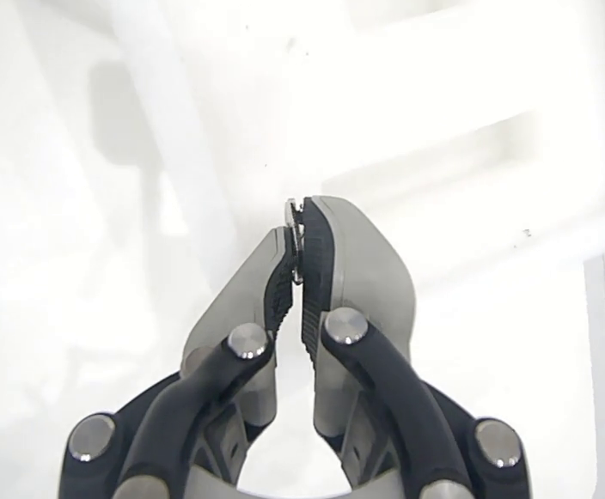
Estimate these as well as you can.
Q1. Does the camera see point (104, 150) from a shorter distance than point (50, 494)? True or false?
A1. True

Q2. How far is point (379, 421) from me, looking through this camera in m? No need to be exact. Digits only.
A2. 0.07

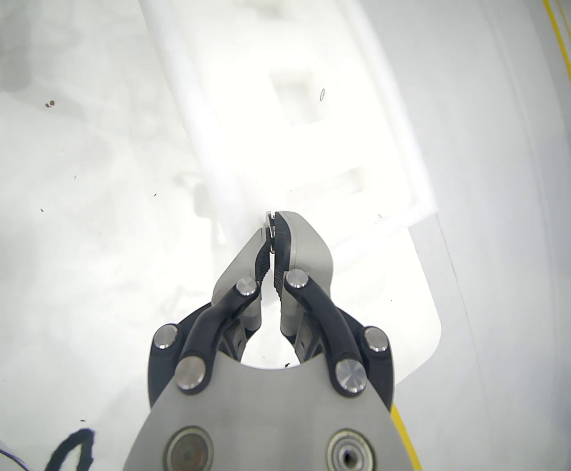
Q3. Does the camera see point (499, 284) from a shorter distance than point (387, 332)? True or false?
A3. False

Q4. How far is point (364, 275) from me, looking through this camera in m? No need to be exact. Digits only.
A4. 0.29

